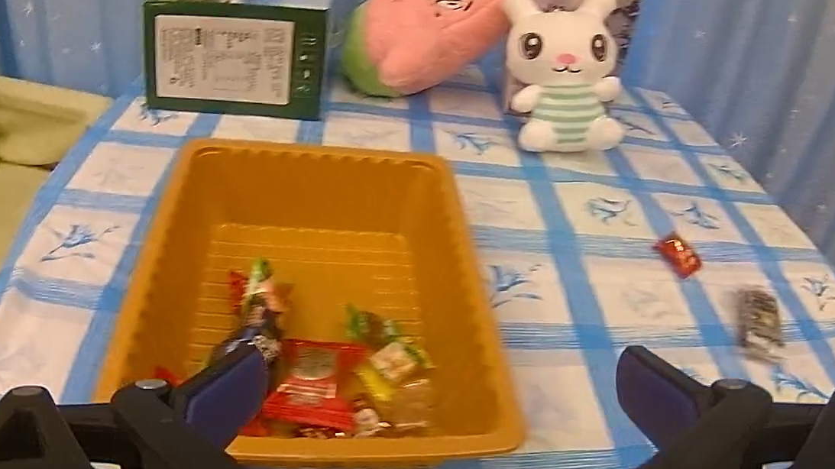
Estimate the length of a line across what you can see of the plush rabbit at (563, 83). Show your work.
Real size ≈ 15.7 cm
Edges: (559, 10), (567, 151)
Apparent size = √((567 - 559)² + (151 - 10)²) = 141 px
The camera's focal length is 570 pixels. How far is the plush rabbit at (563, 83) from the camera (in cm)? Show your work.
Depth = focal length · real size / apparent size = 570 · 15.7 / 141 = 63.5 cm
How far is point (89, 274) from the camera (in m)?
0.369
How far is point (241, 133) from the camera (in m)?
0.564
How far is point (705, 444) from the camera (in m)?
0.072
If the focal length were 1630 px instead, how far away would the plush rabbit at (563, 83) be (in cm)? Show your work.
Depth = focal length · real size / apparent size = 1630 · 15.7 / 141 = 181.5 cm
